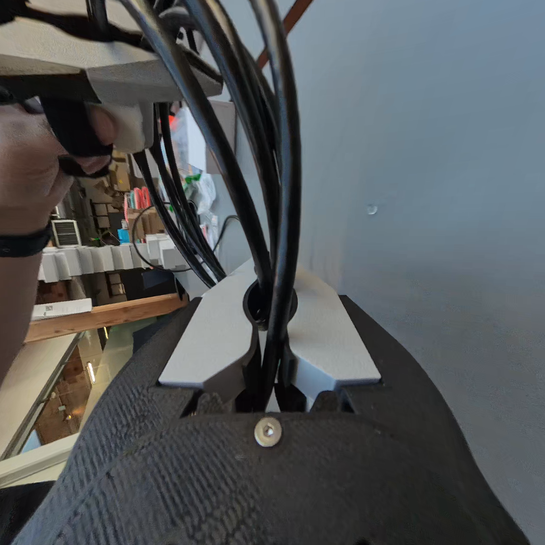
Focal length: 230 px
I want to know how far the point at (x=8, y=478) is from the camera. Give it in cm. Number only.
203.0
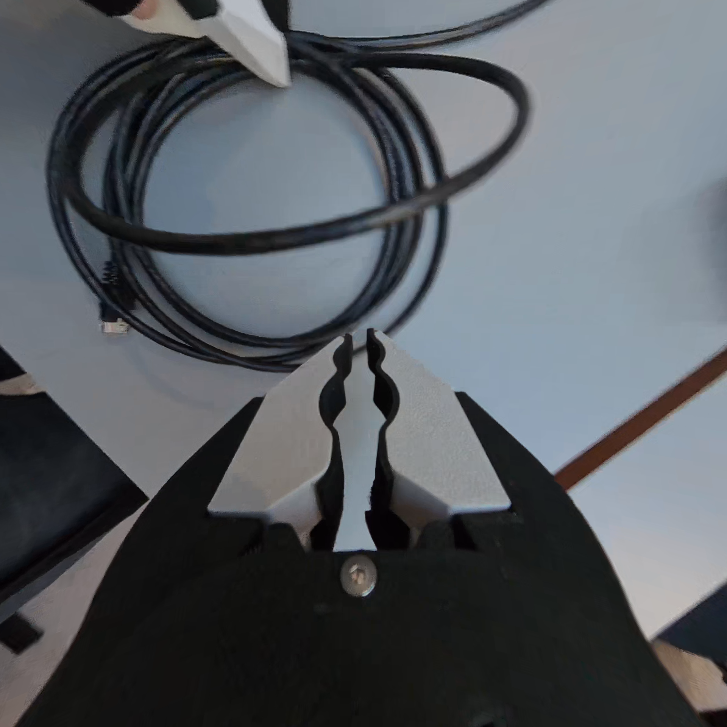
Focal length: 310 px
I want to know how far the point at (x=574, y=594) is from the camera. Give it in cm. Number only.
5.1
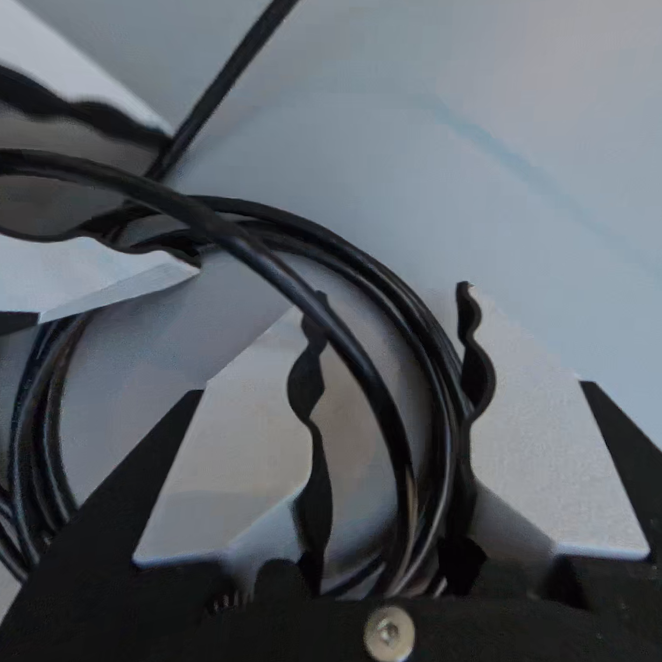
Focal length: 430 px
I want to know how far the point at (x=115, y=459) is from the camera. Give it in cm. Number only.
19.2
